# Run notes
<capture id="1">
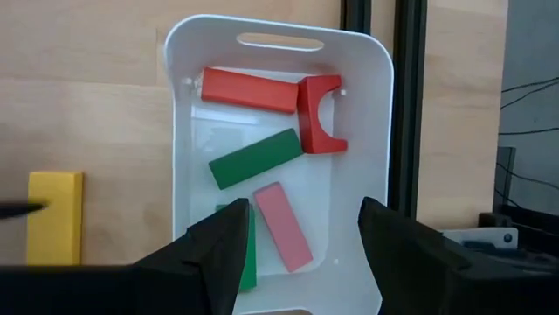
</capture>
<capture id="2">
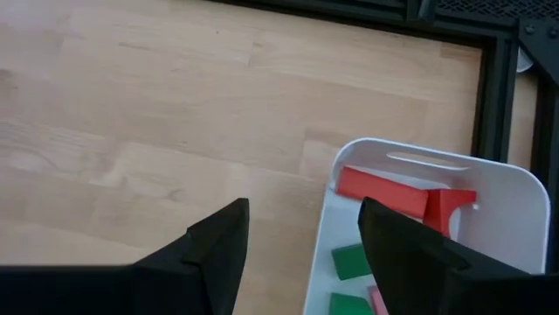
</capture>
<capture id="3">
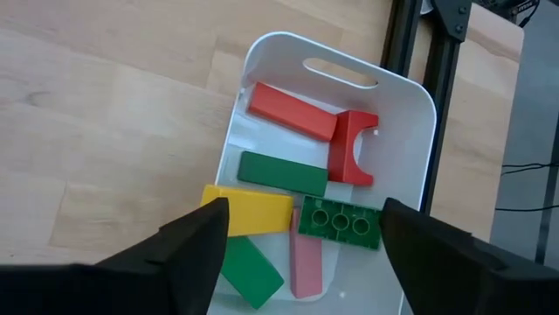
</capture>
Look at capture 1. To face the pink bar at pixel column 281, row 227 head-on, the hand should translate 0 inches left and 3 inches down.
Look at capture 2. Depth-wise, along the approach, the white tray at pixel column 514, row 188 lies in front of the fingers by 3 inches.
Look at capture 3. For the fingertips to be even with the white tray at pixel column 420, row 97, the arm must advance 4 inches.
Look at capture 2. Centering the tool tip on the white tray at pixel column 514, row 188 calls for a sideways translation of 6 inches right.
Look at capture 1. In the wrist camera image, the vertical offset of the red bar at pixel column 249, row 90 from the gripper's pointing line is 1 inch up.
